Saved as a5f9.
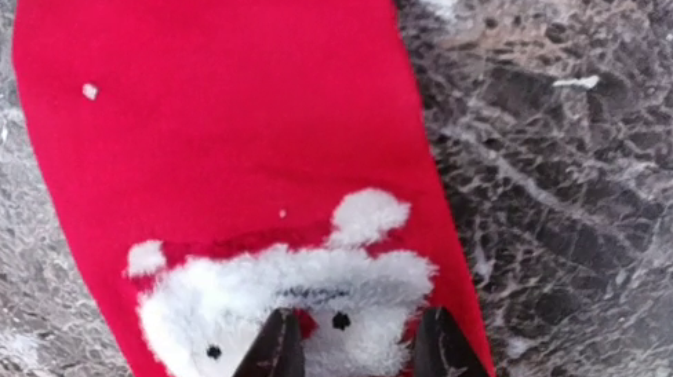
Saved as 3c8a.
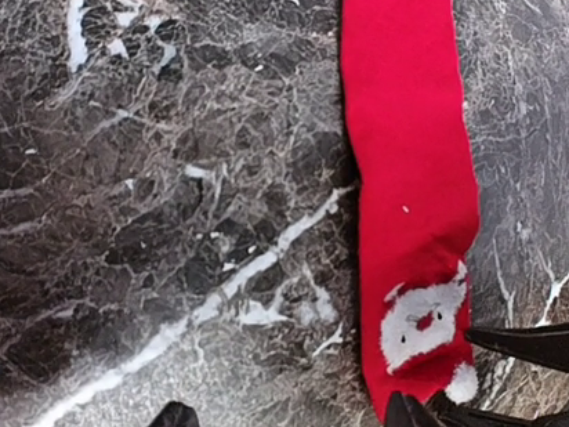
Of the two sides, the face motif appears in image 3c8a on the right.
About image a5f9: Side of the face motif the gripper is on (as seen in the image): right
